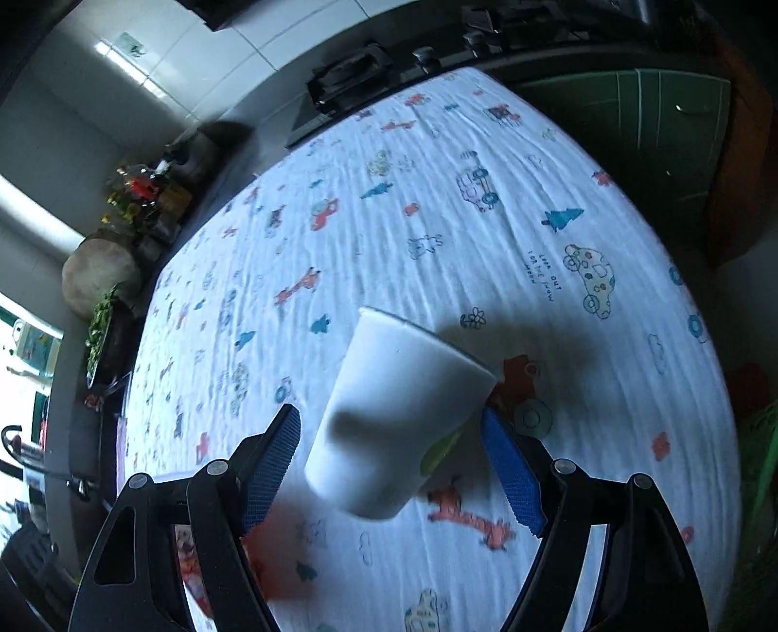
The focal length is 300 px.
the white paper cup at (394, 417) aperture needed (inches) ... 2.2
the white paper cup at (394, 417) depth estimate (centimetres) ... 11.2
